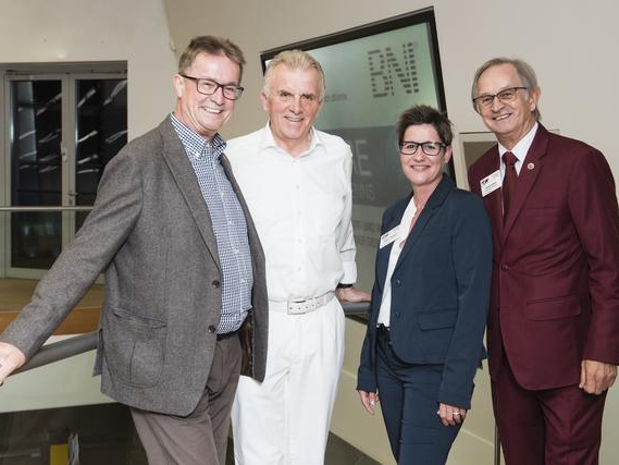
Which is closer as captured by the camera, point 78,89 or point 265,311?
point 265,311

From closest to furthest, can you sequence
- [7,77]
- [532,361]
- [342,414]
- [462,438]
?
[532,361] → [342,414] → [462,438] → [7,77]

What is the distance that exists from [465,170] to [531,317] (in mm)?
1918

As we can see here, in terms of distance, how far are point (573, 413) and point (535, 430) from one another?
0.17m

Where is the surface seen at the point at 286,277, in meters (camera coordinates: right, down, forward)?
(-0.07, 0.14, 2.35)

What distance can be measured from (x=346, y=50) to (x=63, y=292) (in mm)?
3654

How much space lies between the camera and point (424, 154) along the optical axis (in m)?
2.22

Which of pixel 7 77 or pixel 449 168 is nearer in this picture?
pixel 449 168

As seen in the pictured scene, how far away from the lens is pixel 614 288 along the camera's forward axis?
80.5 inches

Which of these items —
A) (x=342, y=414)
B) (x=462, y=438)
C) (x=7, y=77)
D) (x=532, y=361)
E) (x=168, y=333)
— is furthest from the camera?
(x=7, y=77)

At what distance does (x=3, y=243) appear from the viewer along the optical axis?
292 inches

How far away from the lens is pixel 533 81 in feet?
7.35

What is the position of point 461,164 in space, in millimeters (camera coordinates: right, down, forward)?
(841, -373, 4001)

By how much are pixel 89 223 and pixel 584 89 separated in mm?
2212

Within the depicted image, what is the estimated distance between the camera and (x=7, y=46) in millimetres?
9536

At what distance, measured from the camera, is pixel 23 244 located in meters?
7.45

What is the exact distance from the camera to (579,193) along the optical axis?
6.69ft

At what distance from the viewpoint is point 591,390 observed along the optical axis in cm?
210

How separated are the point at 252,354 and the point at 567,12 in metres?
1.98

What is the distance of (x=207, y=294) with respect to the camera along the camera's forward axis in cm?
182

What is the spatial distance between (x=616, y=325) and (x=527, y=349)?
0.84 ft

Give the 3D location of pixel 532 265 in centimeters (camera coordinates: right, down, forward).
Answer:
(65, 9, 210)

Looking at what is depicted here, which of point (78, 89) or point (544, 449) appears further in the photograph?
point (78, 89)
